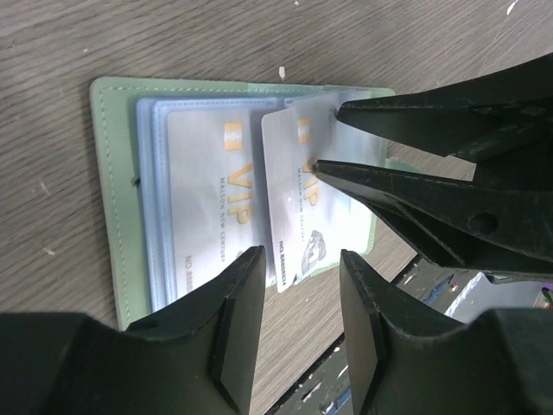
The picture puts the point at 341,66 at a depth of 0.186 m.
The direct distance between the point at 341,66 and the point at 262,364 works out to 0.175 m.
Looking at the point at 316,226 and the point at 531,110, the one further back is the point at 316,226.
Looking through the camera, the point at 262,364 is about 0.225 m away.
